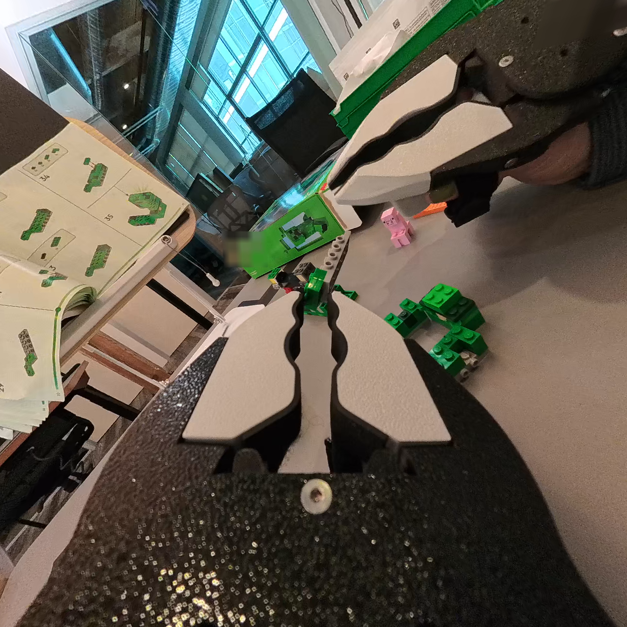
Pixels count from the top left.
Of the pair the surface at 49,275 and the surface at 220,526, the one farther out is the surface at 49,275.
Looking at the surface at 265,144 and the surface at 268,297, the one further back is the surface at 265,144.
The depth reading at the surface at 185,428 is 2.6 in.
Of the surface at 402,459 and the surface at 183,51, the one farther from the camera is the surface at 183,51.
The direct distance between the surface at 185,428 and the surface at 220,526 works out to 1.0 in.
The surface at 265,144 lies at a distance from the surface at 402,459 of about 179.4 in.
